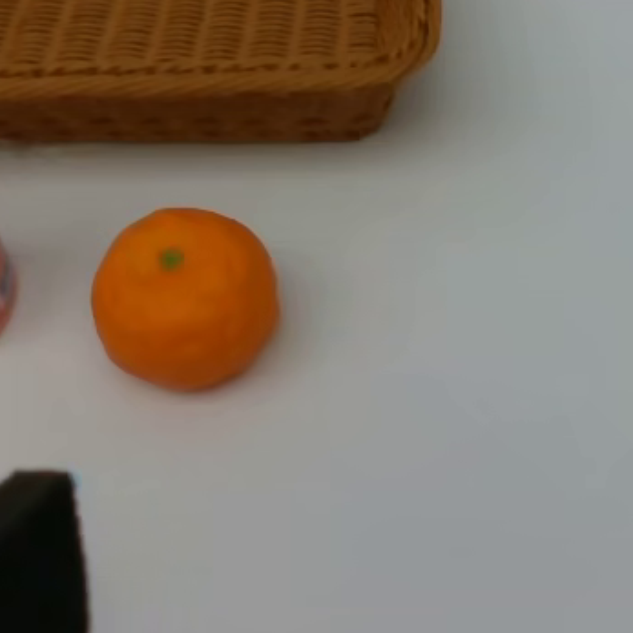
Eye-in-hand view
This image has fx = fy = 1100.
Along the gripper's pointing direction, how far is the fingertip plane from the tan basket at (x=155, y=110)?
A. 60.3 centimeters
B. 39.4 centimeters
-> B
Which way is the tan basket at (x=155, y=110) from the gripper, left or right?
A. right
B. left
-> B
